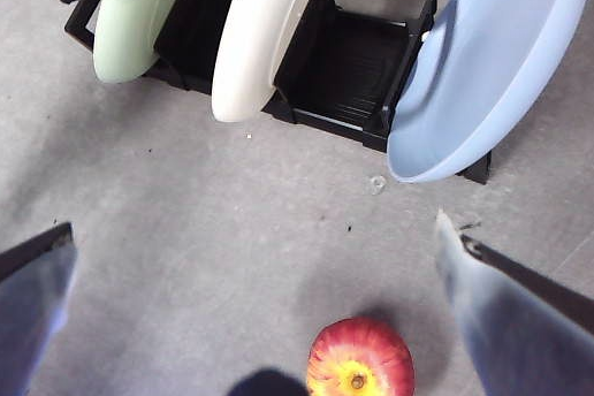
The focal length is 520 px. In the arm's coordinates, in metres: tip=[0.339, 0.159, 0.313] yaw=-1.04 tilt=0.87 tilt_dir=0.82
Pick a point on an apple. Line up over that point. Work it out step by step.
Apple: at (360, 363)
Spot straight below the gripper: (373, 329)
Gap right in the picture ≈ -0.010 m
Gap up in the picture ≈ -0.019 m
Picture right, in the arm's axes = (cos(yaw), sin(yaw)) = (cos(-1.04), sin(-1.04)) = (0.506, -0.862)
Picture up, in the arm's axes = (-sin(yaw), cos(yaw)) = (0.862, 0.506)
Move = gap right × picture right + gap up × picture up = -0.010 × (0.506, -0.862) + (-0.019) × (0.862, 0.506) = (-0.021, -0.001) m
New position = tip + move = (0.339, 0.159) + (-0.021, -0.001) = (0.318, 0.158) m
Length of the move = √((-0.021)² + (-0.001)²) = 0.021 m
Lined up already (within 0.02 m)? 0.021 ≥ 0.02, so no
